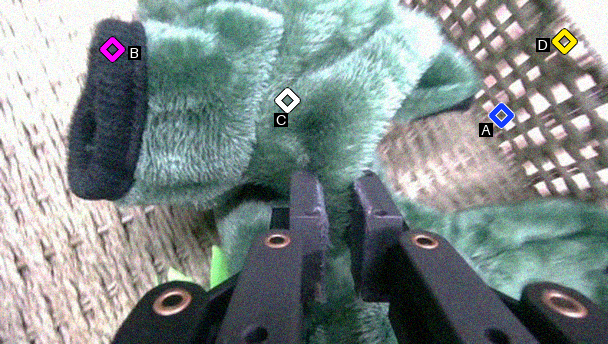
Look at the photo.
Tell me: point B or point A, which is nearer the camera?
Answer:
point B
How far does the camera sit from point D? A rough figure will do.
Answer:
125 mm
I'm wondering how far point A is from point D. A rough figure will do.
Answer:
48 mm
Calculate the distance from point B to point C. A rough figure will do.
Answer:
51 mm
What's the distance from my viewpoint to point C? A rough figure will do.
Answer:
102 mm
